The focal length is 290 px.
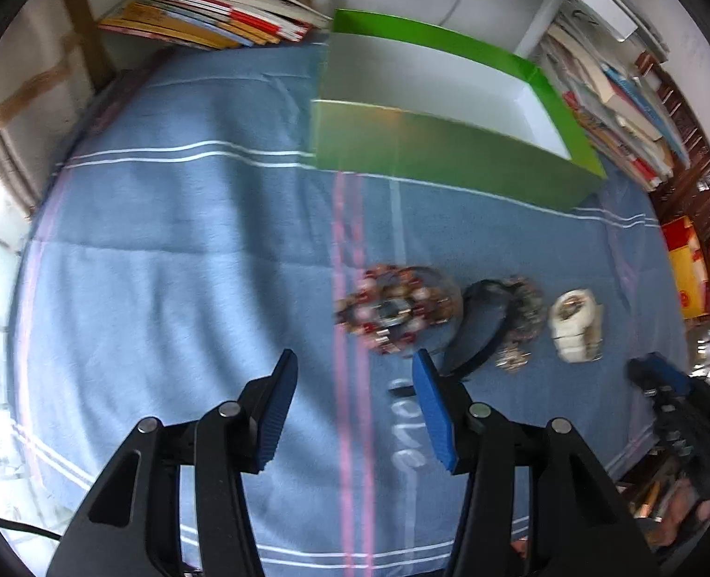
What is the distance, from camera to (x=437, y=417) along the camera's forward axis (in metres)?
0.080

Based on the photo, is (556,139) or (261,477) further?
(556,139)

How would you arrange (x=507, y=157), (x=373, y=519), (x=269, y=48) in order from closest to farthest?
(x=373, y=519) → (x=507, y=157) → (x=269, y=48)

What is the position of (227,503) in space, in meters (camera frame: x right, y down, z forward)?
(-0.026, 0.044, 0.042)

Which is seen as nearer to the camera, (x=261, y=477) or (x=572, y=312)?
(x=261, y=477)

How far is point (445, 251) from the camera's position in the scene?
21.2 cm

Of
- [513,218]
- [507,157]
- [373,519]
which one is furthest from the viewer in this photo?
[513,218]

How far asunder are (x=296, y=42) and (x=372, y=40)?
0.108m

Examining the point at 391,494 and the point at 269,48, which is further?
the point at 269,48

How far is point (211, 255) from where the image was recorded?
18.5 cm

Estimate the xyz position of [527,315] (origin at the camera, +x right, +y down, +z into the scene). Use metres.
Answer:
(0.137, 0.022, 0.199)

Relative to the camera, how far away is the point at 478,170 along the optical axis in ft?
0.678

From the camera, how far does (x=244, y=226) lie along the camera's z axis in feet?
0.636

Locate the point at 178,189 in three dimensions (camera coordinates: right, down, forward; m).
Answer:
(-0.147, -0.081, 0.196)

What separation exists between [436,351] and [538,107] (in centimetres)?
34.1

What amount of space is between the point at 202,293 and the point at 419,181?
193mm

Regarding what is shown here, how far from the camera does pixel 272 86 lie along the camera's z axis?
241 mm

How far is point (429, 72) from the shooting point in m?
0.279

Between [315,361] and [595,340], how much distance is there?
0.238 m

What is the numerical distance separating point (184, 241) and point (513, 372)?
269 millimetres

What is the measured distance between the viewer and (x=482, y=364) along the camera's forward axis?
190mm

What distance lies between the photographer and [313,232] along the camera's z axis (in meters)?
0.202

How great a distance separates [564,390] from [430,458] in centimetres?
13.8
